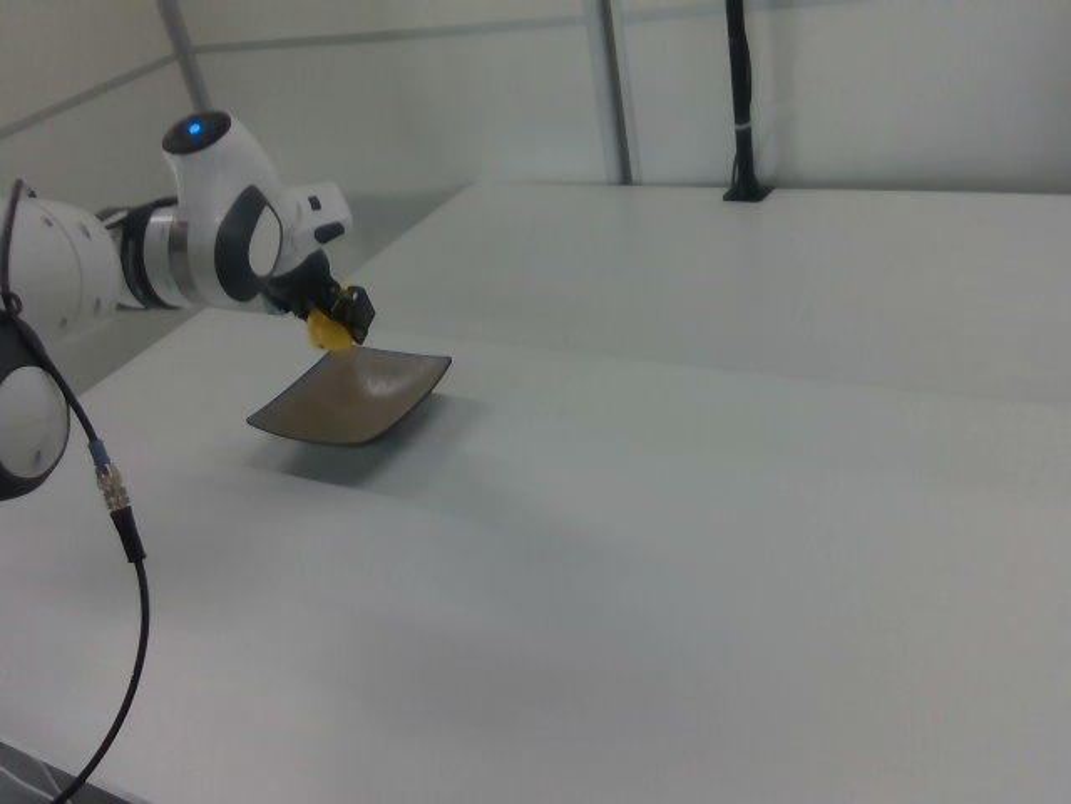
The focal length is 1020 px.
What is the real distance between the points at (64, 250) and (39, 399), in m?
0.15
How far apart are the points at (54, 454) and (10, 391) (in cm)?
5.3
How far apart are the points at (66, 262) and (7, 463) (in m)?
0.18
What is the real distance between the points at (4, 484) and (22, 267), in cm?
16.2
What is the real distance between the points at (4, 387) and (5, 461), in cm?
4.3
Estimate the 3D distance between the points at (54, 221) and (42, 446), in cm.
19.6
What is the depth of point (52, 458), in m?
0.63
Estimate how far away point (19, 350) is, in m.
0.62
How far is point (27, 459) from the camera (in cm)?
61.1
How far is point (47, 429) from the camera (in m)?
0.62
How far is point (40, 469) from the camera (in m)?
0.63
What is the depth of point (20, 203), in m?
0.73
